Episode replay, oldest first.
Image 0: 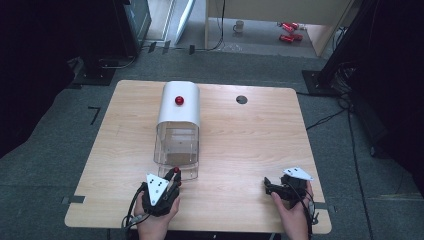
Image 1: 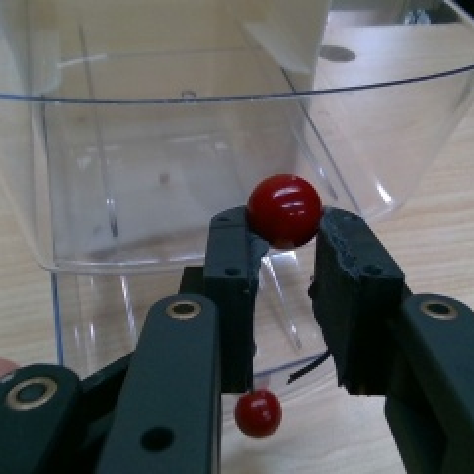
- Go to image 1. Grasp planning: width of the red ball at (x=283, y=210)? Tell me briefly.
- For the red ball at (x=283, y=210), the width is 1.9cm.
